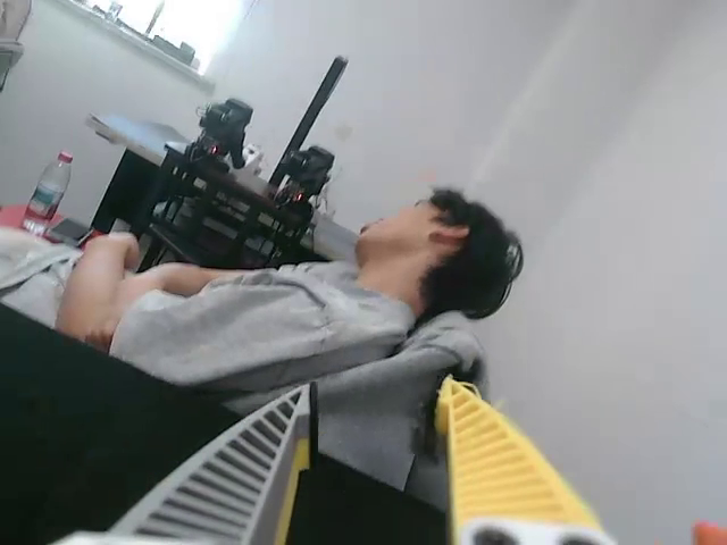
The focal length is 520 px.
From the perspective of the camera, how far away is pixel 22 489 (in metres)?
0.31

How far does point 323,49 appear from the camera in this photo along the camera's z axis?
1.77 m

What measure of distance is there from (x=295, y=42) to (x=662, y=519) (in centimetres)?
165.9

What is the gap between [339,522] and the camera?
43.6 cm

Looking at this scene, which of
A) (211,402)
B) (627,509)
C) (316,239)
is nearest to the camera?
(211,402)

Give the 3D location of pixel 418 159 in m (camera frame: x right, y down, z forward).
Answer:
(0.237, -0.389, 1.843)

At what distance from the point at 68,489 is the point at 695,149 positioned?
1.39 m

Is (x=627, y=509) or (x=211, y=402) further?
(x=627, y=509)

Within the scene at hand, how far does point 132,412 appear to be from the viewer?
425 mm

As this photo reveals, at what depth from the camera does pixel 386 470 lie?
0.57 m

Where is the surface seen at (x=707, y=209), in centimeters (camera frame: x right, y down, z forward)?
(75.2, -12.5, 109.6)

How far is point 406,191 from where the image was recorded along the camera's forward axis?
6.118 feet

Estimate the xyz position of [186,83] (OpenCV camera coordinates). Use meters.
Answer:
(-0.570, -0.638, 1.785)

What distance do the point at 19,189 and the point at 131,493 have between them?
1.89 m

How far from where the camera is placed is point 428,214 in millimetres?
753

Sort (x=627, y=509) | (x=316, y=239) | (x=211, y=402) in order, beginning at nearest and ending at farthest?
(x=211, y=402) → (x=627, y=509) → (x=316, y=239)

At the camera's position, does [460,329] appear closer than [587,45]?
Yes

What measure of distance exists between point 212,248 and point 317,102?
53.1 centimetres

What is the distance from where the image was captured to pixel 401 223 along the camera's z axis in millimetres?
749

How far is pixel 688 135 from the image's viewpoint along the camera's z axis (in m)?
1.26

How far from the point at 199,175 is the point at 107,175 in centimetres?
97.2

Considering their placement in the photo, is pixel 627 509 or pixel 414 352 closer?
pixel 414 352

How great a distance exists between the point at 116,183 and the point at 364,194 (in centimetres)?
82.0
